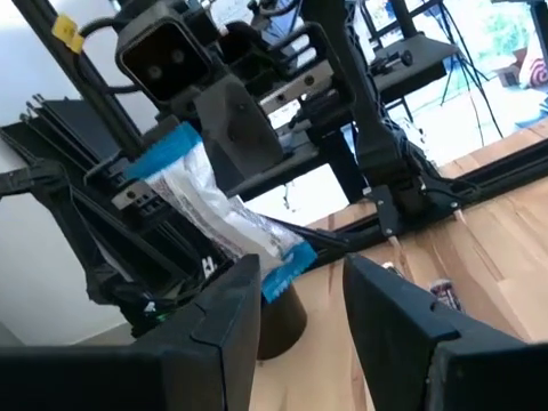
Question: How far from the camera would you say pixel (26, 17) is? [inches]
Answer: 20.4 inches

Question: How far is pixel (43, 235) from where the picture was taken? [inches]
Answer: 109.7 inches

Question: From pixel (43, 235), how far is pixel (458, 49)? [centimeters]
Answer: 295.7 centimeters

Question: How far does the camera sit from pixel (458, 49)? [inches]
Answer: 36.6 inches

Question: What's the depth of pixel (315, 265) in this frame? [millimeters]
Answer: 672 millimeters

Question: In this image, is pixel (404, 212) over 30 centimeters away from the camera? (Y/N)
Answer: Y

